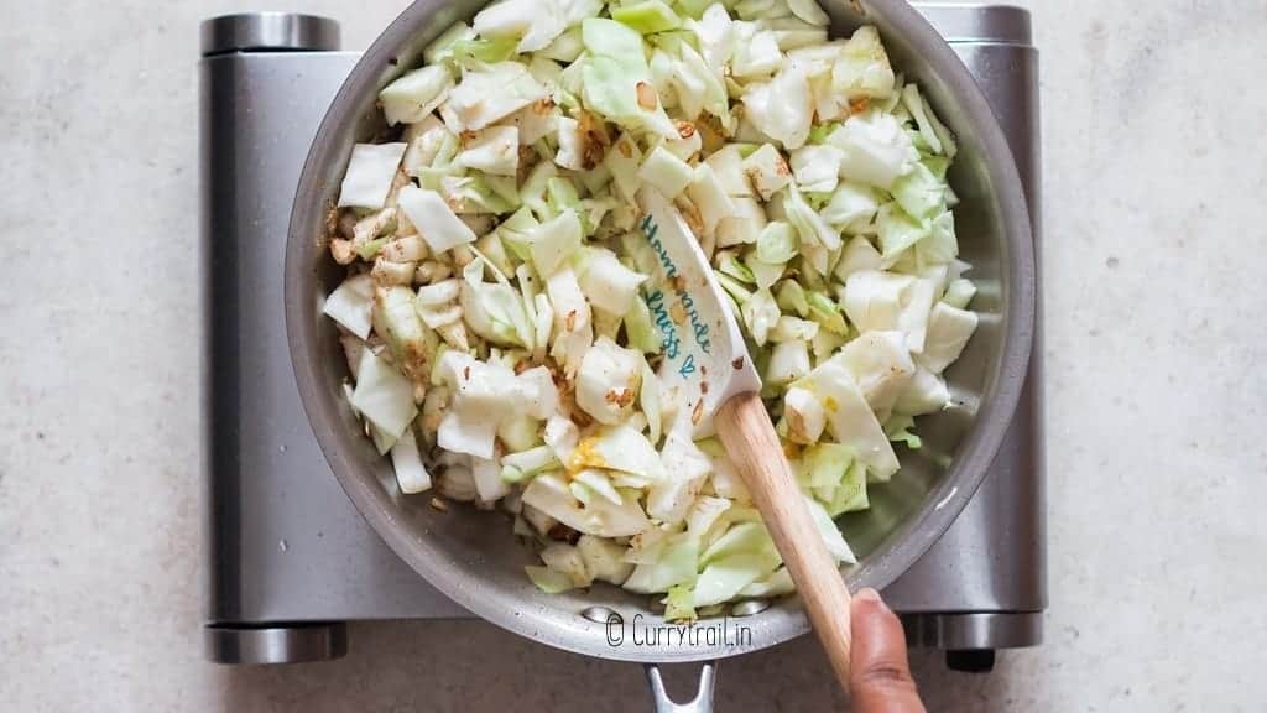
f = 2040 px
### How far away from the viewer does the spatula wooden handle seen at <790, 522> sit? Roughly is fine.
About 76 cm from the camera.

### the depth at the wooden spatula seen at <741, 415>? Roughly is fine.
Depth: 78 cm.

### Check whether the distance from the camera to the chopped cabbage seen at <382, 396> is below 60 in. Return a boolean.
True

